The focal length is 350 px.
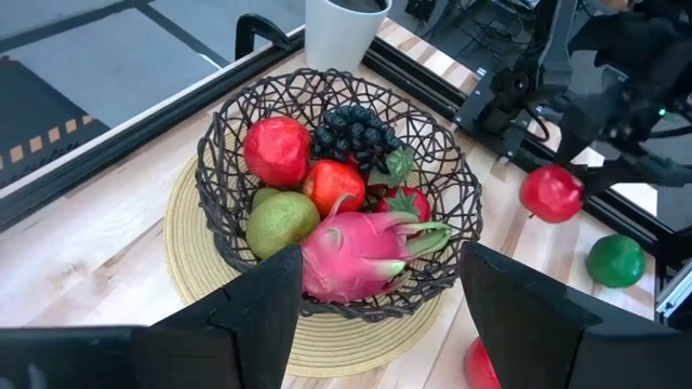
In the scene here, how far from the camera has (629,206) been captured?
62.1 cm

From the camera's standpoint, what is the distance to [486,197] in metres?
0.566

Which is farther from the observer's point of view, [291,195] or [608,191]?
[608,191]

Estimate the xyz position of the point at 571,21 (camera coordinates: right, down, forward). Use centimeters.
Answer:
(31.3, -25.0, 48.9)

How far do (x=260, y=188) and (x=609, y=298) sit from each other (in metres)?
0.534

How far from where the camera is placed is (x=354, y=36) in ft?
1.750

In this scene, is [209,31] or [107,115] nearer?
[107,115]

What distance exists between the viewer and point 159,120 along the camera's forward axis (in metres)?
0.458

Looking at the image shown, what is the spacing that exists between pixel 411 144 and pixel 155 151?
341 millimetres

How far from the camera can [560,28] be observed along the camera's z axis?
48.7 cm

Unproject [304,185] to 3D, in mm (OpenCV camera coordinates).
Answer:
(-53, -15, 413)

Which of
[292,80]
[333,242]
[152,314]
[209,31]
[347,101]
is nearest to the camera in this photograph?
[333,242]

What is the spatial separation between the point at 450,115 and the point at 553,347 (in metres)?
0.620

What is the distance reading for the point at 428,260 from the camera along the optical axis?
1.366ft

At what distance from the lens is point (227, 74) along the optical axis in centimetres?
53.3

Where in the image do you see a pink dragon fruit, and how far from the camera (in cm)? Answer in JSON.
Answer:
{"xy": [362, 251], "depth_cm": 32.2}

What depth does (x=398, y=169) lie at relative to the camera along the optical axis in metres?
0.386

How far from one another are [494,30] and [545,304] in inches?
112.15
